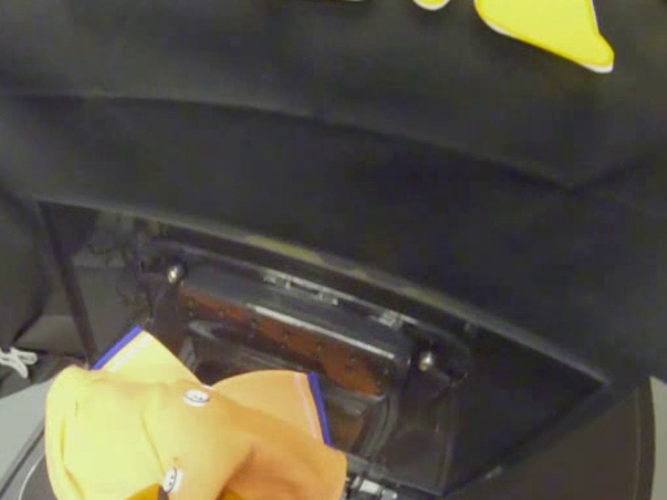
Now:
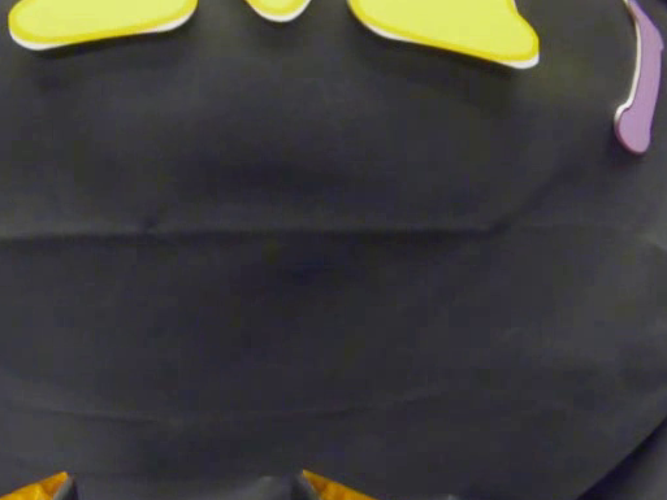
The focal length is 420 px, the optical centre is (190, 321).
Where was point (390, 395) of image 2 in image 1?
[466, 301]
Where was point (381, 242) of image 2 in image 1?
[480, 168]
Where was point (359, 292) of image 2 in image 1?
[459, 202]
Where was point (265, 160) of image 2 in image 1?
[409, 91]
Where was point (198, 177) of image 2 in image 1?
[363, 92]
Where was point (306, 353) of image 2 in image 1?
[411, 242]
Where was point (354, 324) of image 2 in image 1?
[451, 226]
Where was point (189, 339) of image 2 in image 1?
[328, 208]
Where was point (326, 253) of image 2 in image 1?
[440, 166]
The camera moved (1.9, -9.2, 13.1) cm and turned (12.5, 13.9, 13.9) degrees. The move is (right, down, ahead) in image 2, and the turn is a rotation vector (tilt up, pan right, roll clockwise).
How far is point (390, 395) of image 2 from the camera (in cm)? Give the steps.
In image 1: (466, 301)
Lens distortion: too large to triangulate
Depth by eye ≈ 43.8 cm
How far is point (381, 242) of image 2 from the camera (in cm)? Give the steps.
In image 1: (480, 168)
Lens distortion: too large to triangulate
Depth by eye ≈ 31.5 cm
